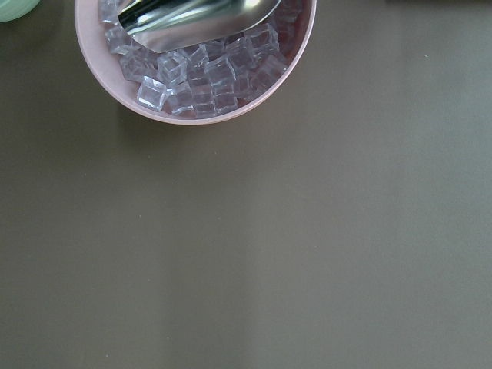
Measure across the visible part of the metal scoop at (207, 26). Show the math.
Actual size: about 12.3 cm
Edge pixels: (122, 26), (254, 26)
Apparent size = 254 - 122 = 132 px
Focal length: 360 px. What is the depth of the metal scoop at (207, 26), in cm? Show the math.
Distance from the camera = focal length * actual size / apparent size = 360 * 12.3 / 132 = 33.5 cm
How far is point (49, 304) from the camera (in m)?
0.40
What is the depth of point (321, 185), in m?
0.38
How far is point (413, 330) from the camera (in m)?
0.36
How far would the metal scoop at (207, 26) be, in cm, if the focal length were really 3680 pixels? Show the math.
Distance from the camera = focal length * actual size / apparent size = 3680 * 12.3 / 132 = 342.9 cm
